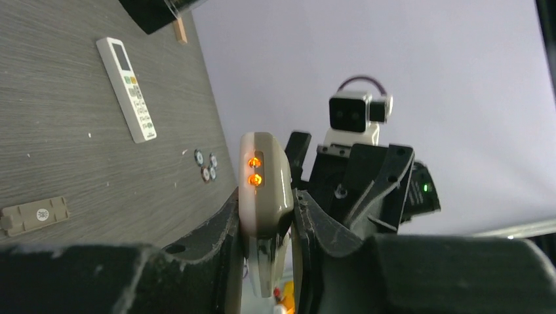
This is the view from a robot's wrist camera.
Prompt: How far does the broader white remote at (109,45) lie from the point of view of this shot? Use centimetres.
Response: about 38.3 cm

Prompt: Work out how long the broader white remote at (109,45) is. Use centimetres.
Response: about 14.9 cm

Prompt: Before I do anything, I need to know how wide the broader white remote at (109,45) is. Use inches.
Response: about 1.4 in

